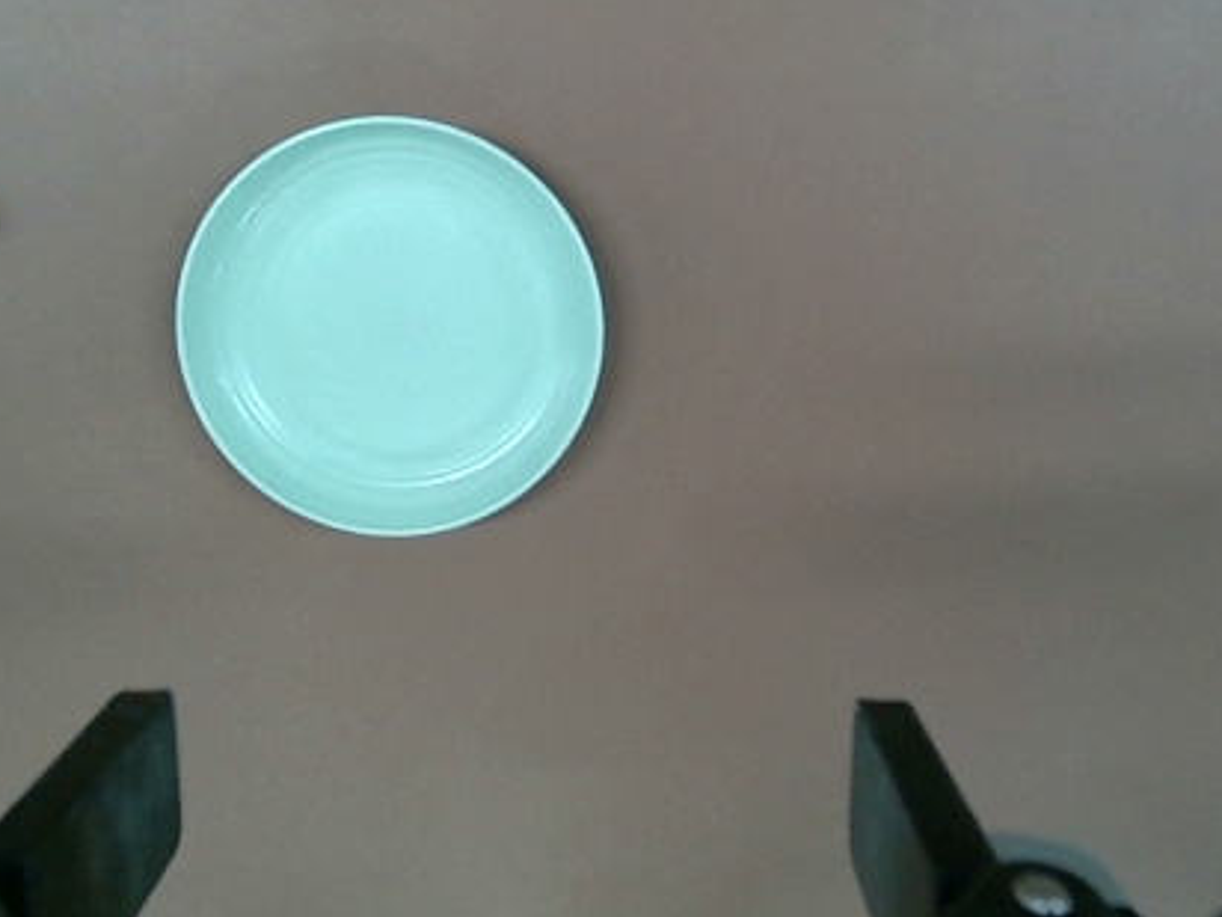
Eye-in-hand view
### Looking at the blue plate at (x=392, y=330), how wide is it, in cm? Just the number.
19.7

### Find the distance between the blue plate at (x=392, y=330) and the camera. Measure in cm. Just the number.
55.4

